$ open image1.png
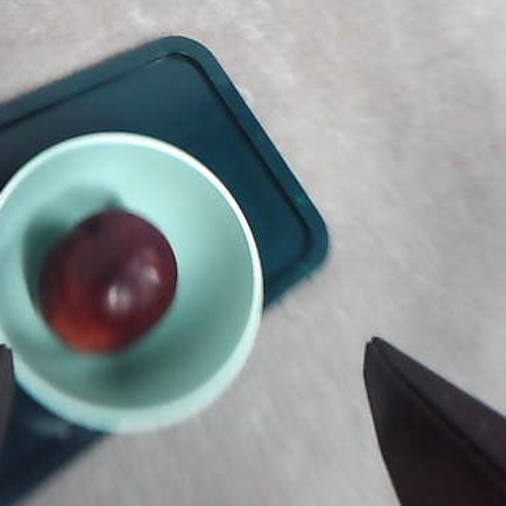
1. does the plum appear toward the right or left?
left
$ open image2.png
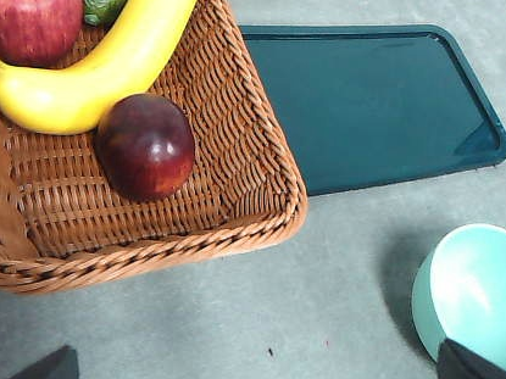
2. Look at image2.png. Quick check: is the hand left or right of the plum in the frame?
right
